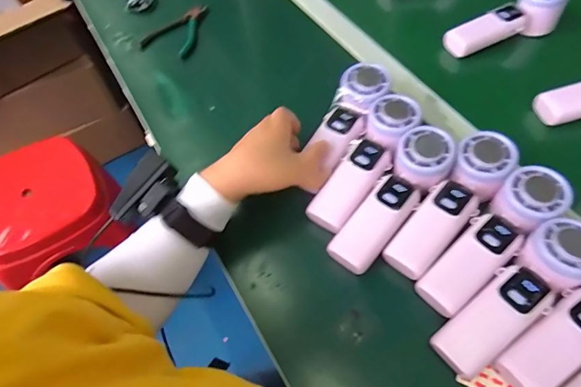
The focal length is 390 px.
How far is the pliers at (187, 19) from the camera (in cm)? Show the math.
Edges: (140, 48), (208, 8)
Actual size parallel to the image plane ≈ 12.2 cm
Size in pixels = √((208 - 140)² + (48 - 8)²) = 79 px
Depth = focal length · actual size / size in pixels = 390 · 12.2 / 79 = 60.2 cm
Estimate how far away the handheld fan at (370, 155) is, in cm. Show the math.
Edges: (408, 97), (319, 225)
Actual size parallel to the image plane ≈ 16.5 cm
Size in pixels = √((408 - 319)² + (225 - 97)²) = 156 px
Depth = focal length · actual size / size in pixels = 390 · 16.5 / 156 = 41.2 cm
